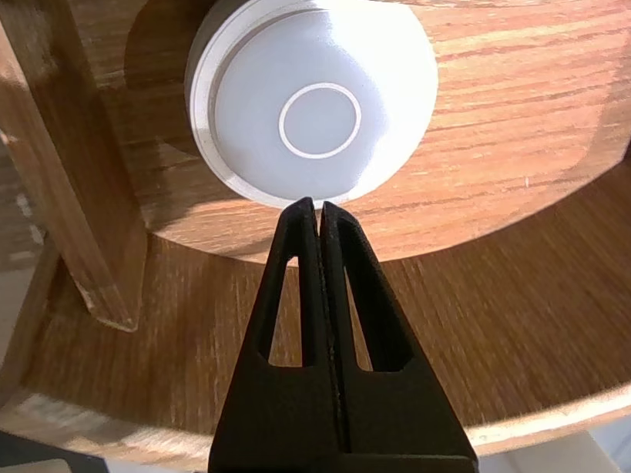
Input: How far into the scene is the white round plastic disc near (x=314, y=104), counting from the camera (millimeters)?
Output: It's 154 millimeters away.
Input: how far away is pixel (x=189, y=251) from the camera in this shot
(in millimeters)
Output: The depth is 247 millimeters.
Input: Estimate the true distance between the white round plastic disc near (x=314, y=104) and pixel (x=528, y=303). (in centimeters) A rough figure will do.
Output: I get 15 centimeters.
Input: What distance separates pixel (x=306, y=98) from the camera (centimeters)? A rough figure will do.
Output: Roughly 15 centimeters from the viewpoint.
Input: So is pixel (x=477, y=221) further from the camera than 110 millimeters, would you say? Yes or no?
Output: Yes.
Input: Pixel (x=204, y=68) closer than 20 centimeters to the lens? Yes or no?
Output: Yes.
